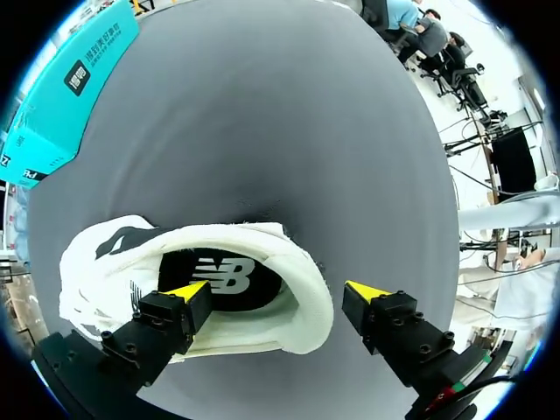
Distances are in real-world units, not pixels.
Could you work out the distance between pixel <245, 209> and pixel <137, 153>? Roughly is fine. Write numbers in words. Answer: Fifteen centimetres.
Quick one: depth of pixel <245, 209>? Roughly is fine. Write numbers in words. Answer: Eighteen centimetres.
How far is pixel <310, 372> from where the picture was taken? Roughly is fine. Write numbers in words. Answer: Seventeen centimetres.
Camera distance of pixel <144, 153>? Roughly is fine. Write numbers in words. Answer: Seventeen centimetres.
How far into the scene is pixel <326, 77>, counting from the camera? Roughly is fine. Write numbers in words. Answer: Twenty-two centimetres.
I'd like the distance from the camera to pixel <428, 153>. Roughly is fine. Write numbers in words. Answer: Twenty-four centimetres.
How much distance separates the camera from pixel <396, 82>? Roughly is fine. Write numbers in words. Answer: Twenty-five centimetres.
